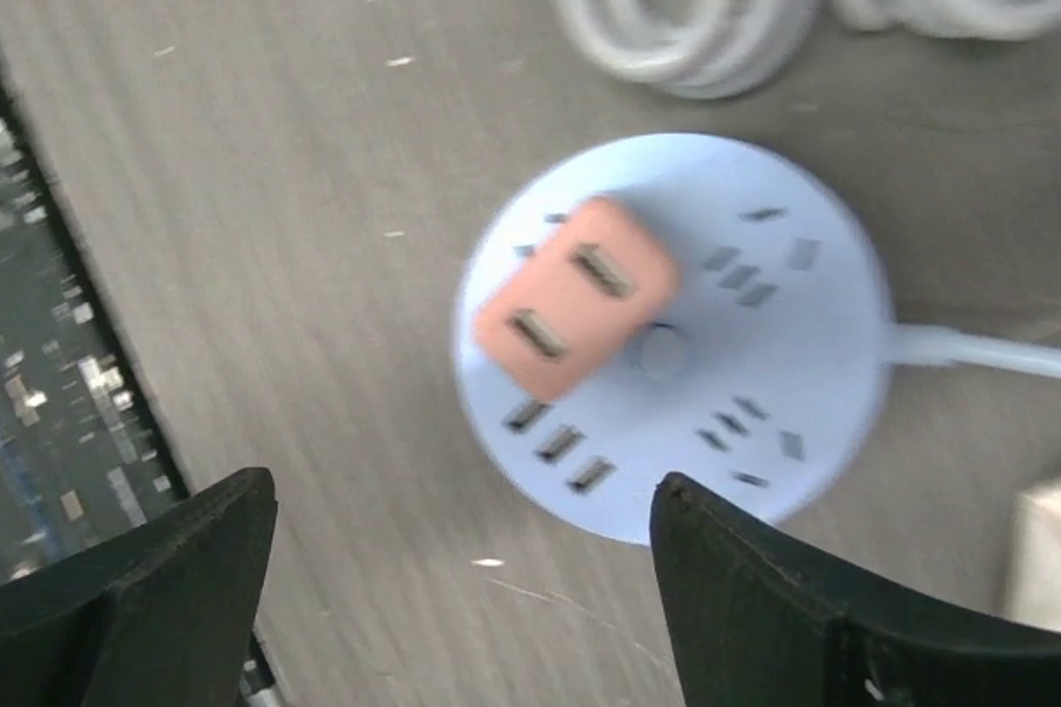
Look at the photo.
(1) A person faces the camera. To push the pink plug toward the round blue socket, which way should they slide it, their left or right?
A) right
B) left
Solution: B) left
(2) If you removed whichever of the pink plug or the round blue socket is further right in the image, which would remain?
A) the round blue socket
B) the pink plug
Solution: B) the pink plug
